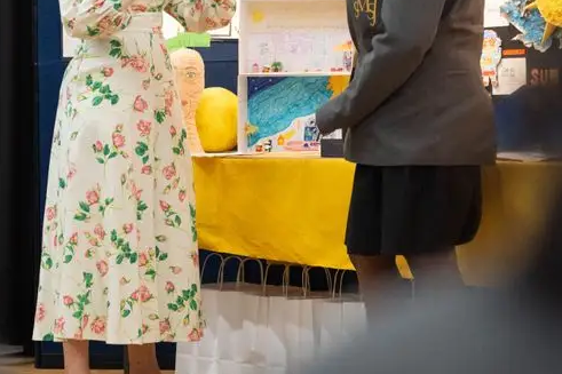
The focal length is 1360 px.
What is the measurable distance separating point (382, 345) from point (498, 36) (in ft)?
11.8

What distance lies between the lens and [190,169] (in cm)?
367

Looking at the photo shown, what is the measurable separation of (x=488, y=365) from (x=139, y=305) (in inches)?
127

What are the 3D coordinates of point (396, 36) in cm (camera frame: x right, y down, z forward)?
(23, -30, 270)

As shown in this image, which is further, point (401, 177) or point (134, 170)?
point (134, 170)

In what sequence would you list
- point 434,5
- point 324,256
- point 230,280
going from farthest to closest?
point 230,280 > point 324,256 > point 434,5

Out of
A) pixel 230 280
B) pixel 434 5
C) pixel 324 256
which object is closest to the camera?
pixel 434 5

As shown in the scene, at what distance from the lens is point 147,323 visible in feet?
11.7

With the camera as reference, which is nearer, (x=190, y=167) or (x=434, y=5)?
(x=434, y=5)

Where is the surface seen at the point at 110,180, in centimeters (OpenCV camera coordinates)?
(-44, -2, 350)

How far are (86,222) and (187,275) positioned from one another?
0.31 metres

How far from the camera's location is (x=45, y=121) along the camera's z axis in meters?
4.67

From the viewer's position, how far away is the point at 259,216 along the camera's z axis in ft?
12.1

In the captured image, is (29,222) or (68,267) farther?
(29,222)

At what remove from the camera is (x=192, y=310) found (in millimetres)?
3649

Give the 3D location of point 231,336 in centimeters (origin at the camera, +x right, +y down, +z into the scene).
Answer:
(-14, 43, 396)

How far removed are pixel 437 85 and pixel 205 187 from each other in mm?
1309

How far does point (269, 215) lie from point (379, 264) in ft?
2.83

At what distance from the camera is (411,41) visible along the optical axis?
8.83ft

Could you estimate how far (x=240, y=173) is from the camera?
148 inches

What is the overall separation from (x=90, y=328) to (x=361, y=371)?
3237 mm

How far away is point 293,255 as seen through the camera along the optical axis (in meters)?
3.58

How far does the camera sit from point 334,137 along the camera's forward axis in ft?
11.8
